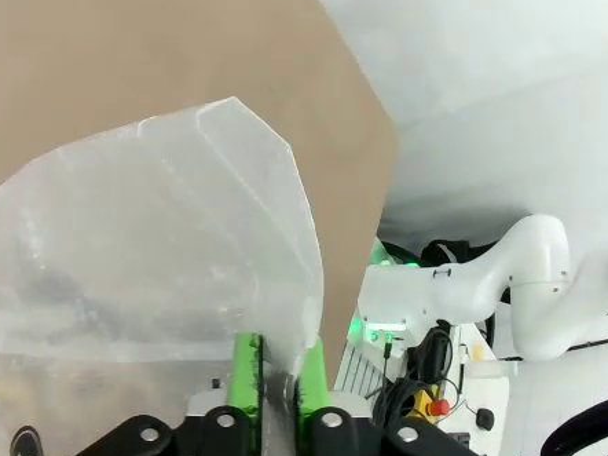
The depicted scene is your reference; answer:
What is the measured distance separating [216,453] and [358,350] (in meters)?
0.861

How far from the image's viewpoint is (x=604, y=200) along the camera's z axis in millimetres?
1530

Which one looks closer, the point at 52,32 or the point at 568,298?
the point at 52,32

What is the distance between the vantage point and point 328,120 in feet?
2.193

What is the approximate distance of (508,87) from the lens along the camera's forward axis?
4.175 ft

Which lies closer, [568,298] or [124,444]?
[124,444]

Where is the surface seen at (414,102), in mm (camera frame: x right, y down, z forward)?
(332, -372, 1434)

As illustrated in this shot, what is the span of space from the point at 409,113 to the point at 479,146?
10.18 inches

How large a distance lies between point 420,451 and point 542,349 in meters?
0.726

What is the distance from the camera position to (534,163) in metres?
1.501

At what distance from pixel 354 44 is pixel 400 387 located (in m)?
0.896

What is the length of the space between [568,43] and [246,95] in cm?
96.3

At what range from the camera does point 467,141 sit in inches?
59.30

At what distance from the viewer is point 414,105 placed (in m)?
1.441

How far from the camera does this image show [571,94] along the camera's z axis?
3.998ft

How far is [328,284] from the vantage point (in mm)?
618

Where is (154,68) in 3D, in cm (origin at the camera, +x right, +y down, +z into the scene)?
(-14.1, -15.1, 44.2)

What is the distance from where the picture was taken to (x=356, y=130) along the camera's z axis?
0.728 m

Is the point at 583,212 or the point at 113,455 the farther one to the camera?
the point at 583,212

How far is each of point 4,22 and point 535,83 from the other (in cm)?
127.7

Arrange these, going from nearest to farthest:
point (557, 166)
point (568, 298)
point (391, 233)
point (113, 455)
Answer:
1. point (113, 455)
2. point (568, 298)
3. point (557, 166)
4. point (391, 233)

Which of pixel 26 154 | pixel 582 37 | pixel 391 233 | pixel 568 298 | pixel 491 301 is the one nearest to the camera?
pixel 26 154

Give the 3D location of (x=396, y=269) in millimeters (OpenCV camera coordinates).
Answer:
(175, 78, 926)
